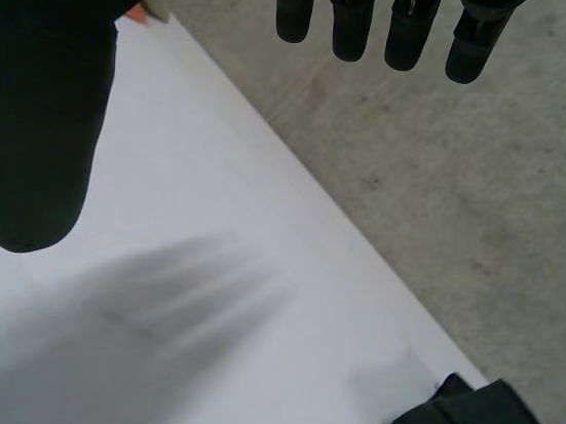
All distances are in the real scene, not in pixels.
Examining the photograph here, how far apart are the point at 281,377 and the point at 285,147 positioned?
0.48 meters

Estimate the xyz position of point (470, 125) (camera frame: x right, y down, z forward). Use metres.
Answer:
(0.282, -0.130, 0.606)

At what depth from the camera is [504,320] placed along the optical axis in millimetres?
619

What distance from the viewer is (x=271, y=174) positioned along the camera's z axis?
0.57 meters

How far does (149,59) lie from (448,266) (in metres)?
0.54

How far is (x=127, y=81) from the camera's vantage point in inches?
17.15

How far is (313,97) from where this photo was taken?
70.0 cm

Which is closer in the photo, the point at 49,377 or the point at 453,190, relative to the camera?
the point at 49,377

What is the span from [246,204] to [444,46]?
1.340 ft

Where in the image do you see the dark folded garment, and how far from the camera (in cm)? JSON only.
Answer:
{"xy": [475, 419], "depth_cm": 35.7}

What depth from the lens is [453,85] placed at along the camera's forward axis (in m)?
0.61

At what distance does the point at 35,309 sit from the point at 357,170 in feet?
1.83

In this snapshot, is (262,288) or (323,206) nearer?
(262,288)

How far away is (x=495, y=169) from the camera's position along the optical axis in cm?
60.0

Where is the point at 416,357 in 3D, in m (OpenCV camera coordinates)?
(0.161, 0.176, 0.492)

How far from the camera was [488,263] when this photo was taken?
0.62m

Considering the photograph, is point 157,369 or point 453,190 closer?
point 157,369

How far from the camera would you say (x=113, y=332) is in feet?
0.73
